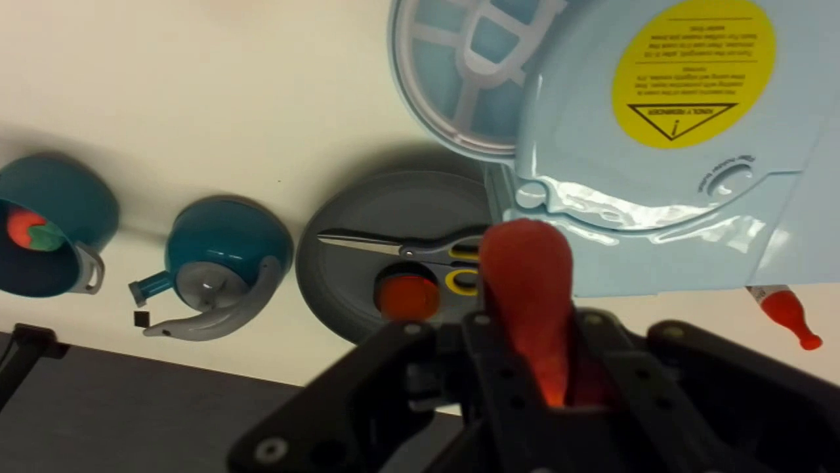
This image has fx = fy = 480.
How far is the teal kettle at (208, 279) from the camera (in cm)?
44.7
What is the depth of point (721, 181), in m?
0.233
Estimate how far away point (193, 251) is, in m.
0.455
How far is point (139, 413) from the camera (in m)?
1.283
